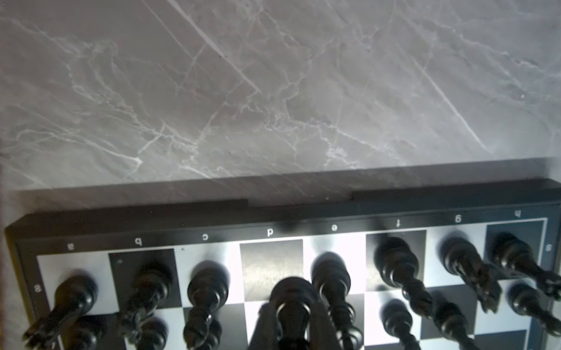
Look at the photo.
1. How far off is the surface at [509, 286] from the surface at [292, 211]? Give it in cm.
About 12.6 cm.
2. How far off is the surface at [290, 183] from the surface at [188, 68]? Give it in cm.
About 7.4 cm.
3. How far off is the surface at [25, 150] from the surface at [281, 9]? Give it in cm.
About 14.2 cm.
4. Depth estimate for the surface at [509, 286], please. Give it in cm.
Somewhere near 15.9 cm.
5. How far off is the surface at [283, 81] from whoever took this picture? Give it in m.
Roughly 0.144 m.
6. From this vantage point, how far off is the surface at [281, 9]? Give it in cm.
I'd say 13.4 cm.
